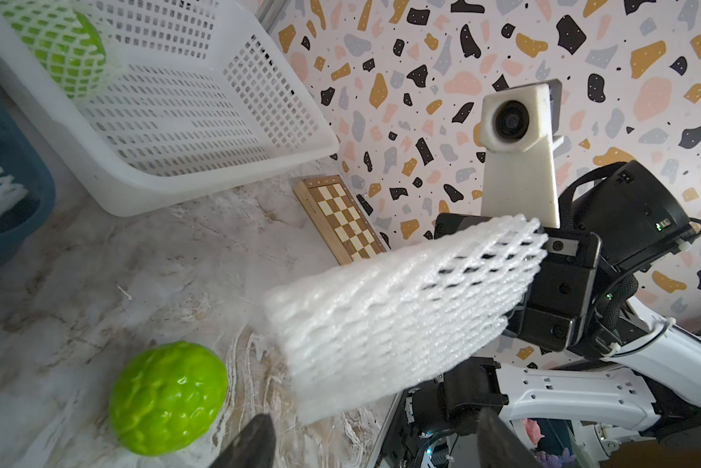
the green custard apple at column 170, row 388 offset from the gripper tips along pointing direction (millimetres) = 81
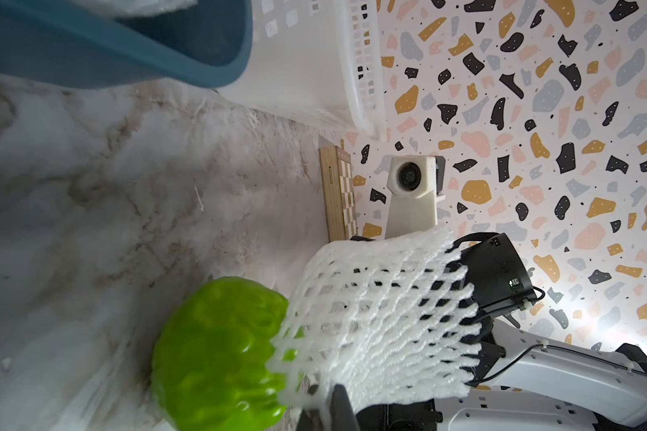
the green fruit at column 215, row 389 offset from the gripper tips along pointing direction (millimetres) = 12
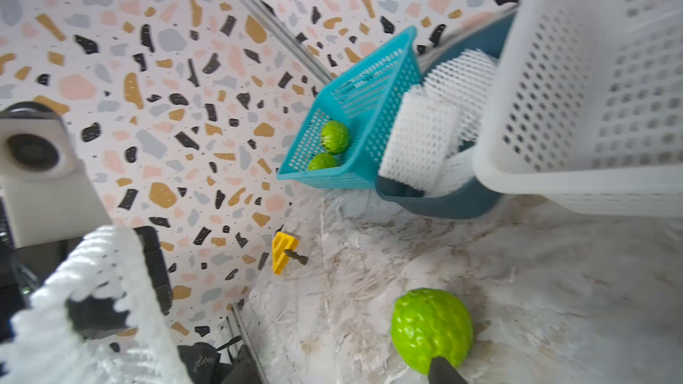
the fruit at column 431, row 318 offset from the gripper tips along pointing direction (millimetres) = 101
